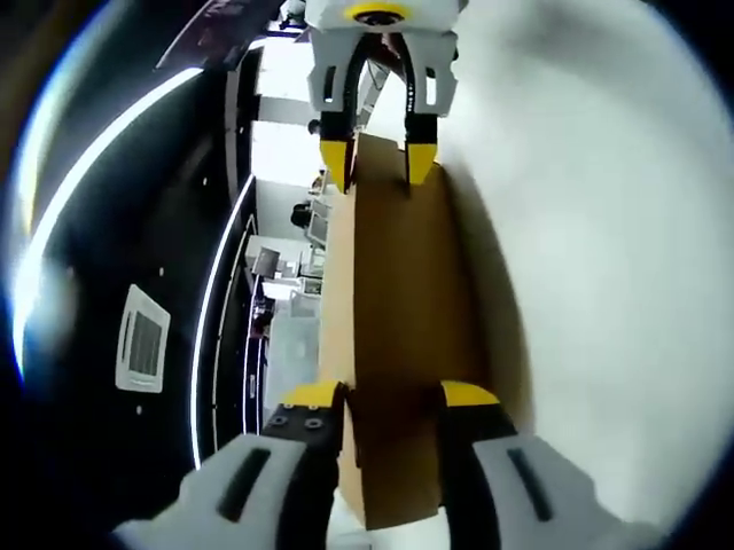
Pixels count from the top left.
Depth check: which is nearer the camera, the spot at (525,265) or the spot at (546,350)? Tell me briefly.
The spot at (546,350), by the look of it.
Tell me: the spot at (205,305) or the spot at (415,105), which is nearer the camera? Tell me briefly.
The spot at (415,105) is in front.
Work out which of the spot at (398,89) and the spot at (568,190) is closer to the camera. Tell me briefly.
The spot at (568,190) is closer.
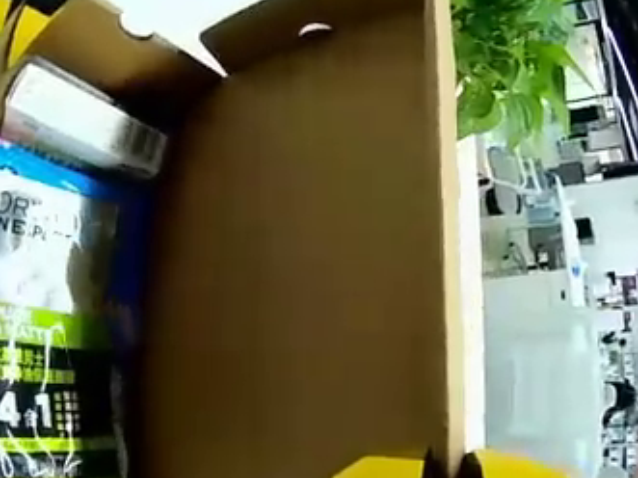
Work out which of the spot at (367,249) and the spot at (629,124) is closer to the camera. Tell me briefly.
The spot at (367,249) is closer.
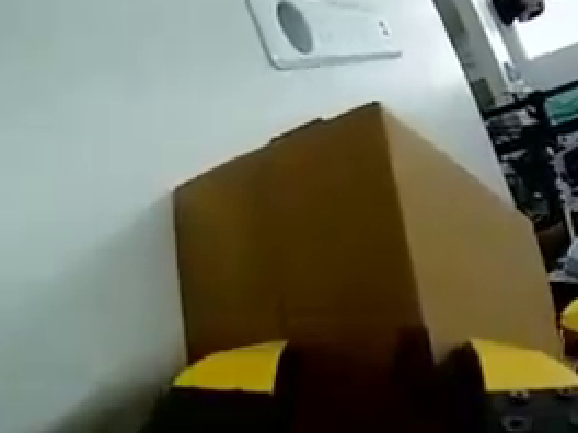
Work out which of the spot at (266,316) and the spot at (535,18) is closer to the camera. Tell me briefly.
The spot at (266,316) is closer.
